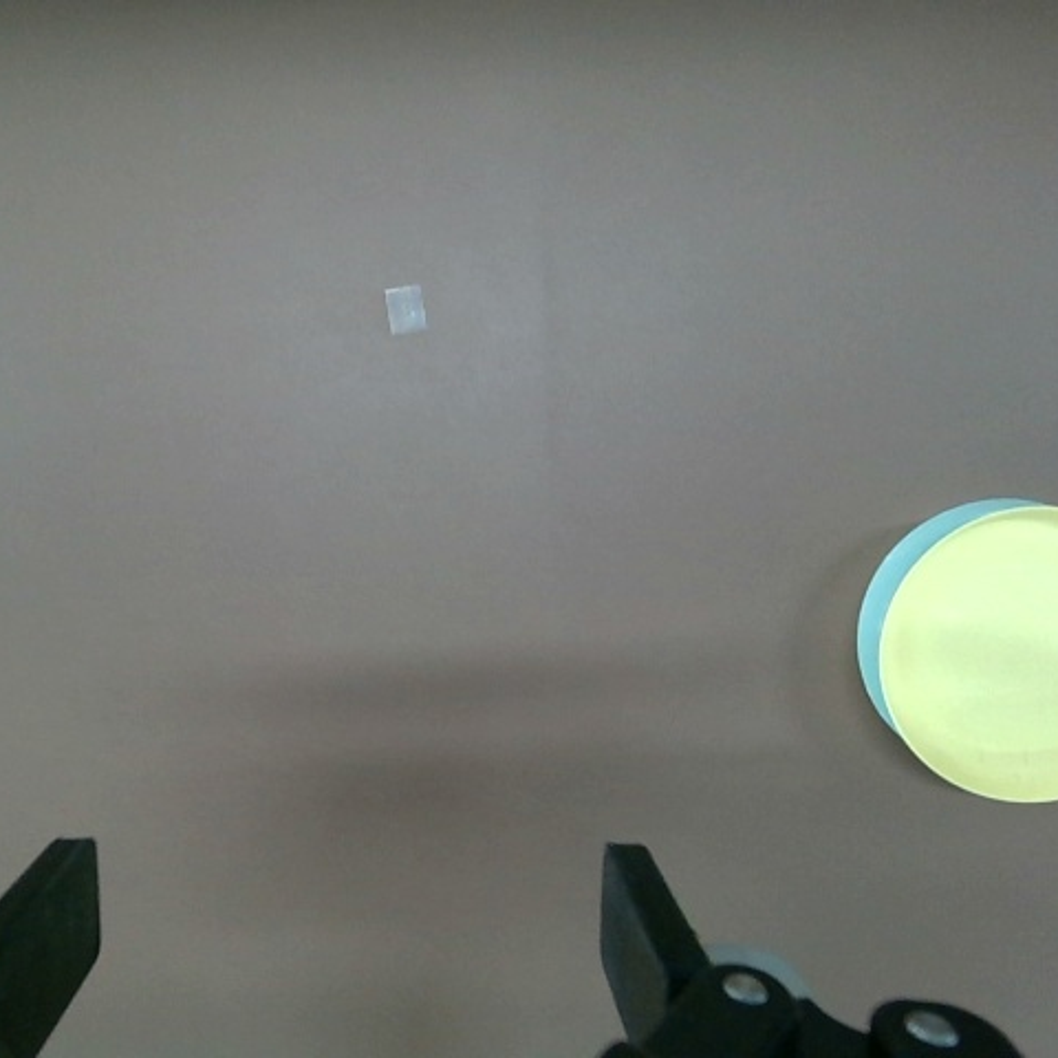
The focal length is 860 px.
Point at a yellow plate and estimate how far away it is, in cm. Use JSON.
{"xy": [995, 622], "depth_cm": 55.6}
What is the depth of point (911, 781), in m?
0.574
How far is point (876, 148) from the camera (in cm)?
53.1
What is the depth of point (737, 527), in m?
0.563
